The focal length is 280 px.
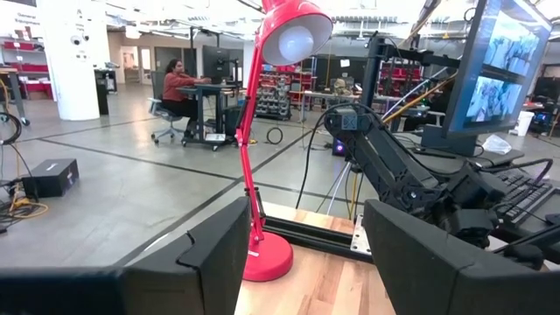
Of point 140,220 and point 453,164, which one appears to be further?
point 140,220

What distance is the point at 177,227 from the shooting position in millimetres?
2230

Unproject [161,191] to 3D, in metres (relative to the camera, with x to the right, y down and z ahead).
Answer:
(-1.206, 0.309, 2.816)

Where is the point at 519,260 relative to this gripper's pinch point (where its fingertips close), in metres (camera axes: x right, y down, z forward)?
(0.349, 0.133, 0.315)

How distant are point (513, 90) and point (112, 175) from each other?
342.4cm

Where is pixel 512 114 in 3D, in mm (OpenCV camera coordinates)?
(905, -181, 1104)

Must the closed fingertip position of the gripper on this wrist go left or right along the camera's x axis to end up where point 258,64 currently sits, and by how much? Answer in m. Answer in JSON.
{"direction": "left", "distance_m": 0.052}

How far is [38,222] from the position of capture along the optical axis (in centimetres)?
215.8

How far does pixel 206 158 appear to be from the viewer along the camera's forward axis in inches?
149.25

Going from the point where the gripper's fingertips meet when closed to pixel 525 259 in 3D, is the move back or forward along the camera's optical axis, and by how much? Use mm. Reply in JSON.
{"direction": "forward", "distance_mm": 311}

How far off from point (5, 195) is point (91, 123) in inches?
119.88

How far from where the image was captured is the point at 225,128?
4496 millimetres

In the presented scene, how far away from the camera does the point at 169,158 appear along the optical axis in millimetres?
3691

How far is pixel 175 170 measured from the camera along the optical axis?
10.995ft

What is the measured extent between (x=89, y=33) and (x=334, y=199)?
526.4cm

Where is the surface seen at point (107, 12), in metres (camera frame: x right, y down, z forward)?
(-3.528, -2.969, 5.641)

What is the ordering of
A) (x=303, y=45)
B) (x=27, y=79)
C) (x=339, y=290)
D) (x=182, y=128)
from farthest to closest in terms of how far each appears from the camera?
(x=27, y=79), (x=182, y=128), (x=339, y=290), (x=303, y=45)

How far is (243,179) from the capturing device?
3.212m

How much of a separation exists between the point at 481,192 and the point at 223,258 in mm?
523

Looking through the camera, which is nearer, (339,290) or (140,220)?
(339,290)

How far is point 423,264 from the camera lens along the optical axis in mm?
69

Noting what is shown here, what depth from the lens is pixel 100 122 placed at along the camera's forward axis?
515.8 cm

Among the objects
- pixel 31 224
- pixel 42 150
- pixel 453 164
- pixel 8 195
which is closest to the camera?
pixel 453 164

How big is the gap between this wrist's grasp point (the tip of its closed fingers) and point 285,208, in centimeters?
74.4

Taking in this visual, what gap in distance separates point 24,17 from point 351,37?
633.8 centimetres

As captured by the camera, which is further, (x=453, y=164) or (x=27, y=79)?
(x=27, y=79)

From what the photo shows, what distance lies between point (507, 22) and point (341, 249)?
31.91 inches
